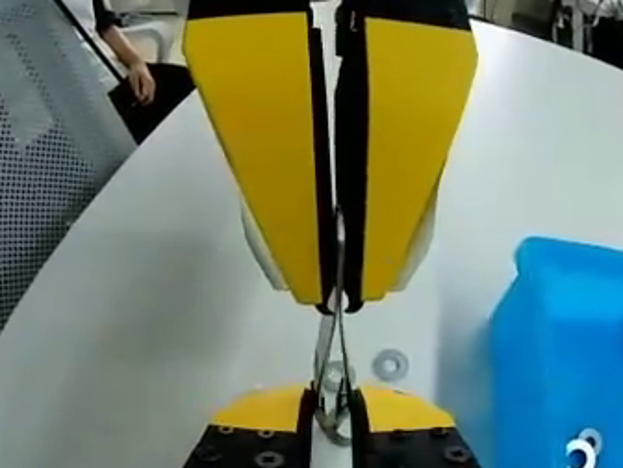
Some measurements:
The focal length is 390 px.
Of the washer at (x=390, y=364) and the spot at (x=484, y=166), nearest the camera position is the washer at (x=390, y=364).
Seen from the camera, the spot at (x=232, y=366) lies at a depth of 164mm.
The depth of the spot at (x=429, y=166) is 60mm.
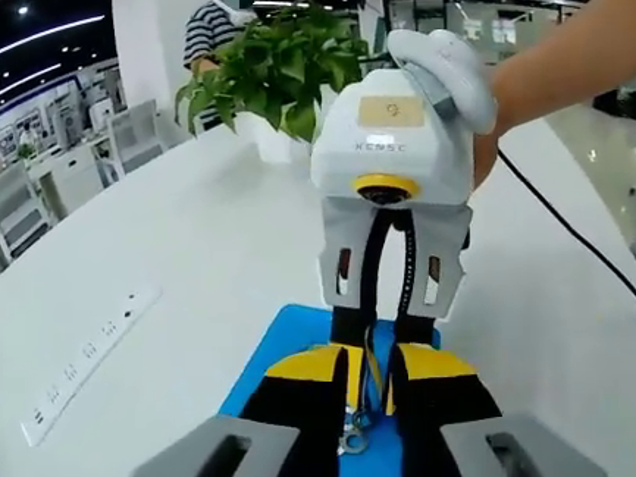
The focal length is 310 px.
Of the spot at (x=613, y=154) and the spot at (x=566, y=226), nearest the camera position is the spot at (x=566, y=226).
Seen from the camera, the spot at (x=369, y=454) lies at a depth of 175mm.
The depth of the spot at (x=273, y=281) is 350mm.
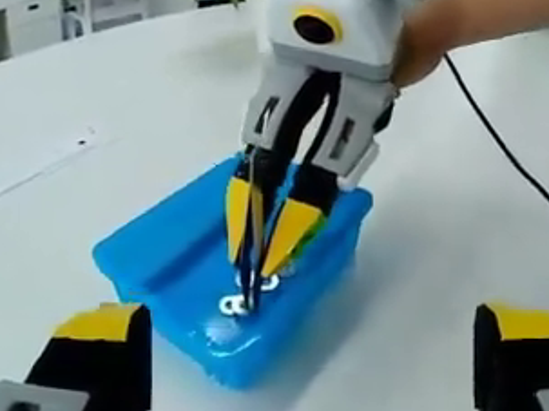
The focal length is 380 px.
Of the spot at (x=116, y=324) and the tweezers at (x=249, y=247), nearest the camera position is the spot at (x=116, y=324).
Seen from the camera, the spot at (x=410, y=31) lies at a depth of 222mm.
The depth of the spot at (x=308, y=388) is 212mm.
